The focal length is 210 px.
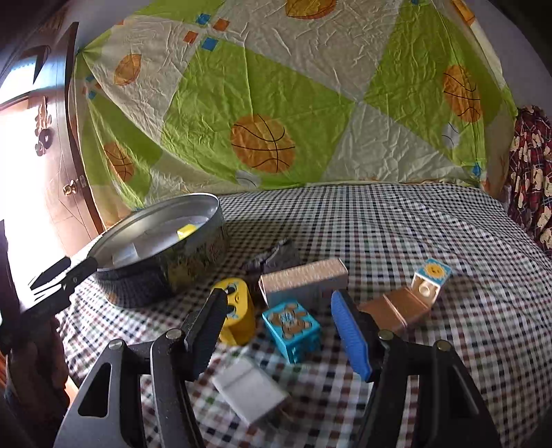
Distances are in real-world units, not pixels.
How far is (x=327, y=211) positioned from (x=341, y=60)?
1.173 feet

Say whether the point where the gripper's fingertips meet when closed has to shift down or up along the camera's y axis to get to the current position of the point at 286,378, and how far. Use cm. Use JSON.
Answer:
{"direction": "down", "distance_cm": 7.5}

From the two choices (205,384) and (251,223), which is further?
(251,223)

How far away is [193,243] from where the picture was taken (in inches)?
9.76

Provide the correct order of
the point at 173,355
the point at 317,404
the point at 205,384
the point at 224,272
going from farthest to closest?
the point at 224,272
the point at 205,384
the point at 317,404
the point at 173,355

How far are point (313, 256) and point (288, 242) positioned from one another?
0.056 m

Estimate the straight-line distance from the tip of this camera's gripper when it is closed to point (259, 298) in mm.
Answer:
104

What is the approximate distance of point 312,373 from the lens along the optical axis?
0.141m

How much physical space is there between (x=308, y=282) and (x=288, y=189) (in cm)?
41.5

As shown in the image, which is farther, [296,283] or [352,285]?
[352,285]

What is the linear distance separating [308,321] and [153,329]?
17.8 centimetres

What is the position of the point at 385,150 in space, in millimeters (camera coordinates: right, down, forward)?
(255, -209, 430)

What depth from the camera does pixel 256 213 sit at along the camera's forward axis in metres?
0.449

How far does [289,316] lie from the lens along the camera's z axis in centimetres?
16.1

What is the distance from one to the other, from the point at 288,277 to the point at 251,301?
4.5cm

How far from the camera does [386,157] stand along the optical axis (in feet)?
1.440

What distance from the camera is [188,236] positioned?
9.45 inches

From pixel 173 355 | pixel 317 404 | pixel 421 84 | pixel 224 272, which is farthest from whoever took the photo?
pixel 421 84

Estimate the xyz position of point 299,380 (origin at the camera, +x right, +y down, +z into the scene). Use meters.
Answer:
(0.016, 0.111, 0.137)

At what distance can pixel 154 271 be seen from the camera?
216mm

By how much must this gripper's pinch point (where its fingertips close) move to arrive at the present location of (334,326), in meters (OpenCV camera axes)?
(0.050, 0.045, 0.049)

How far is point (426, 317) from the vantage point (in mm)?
157

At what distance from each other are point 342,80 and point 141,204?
714 millimetres

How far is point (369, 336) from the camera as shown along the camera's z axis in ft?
0.240

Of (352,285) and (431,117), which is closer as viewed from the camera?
(352,285)

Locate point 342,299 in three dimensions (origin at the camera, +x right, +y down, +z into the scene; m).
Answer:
(0.033, 0.032, 0.102)

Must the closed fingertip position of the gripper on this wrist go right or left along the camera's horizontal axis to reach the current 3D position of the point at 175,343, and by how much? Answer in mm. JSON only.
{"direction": "left", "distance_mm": 41}
